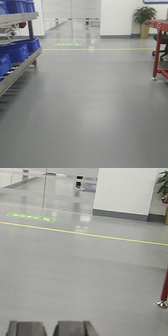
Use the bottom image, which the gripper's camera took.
Tell me the distance from the viewpoint to the surface at (126, 308). Use a full sentence.
Answer: The z-distance from the camera to the surface at (126, 308) is 228 cm.
The surface at (86, 280) is how far from the camera? Use a full sentence.
Answer: The estimated depth of the surface at (86, 280) from the camera is 266 cm.
Estimate how far from the lens the surface at (115, 244) is. Use a full sentence.
Answer: The depth of the surface at (115, 244) is 391 cm.
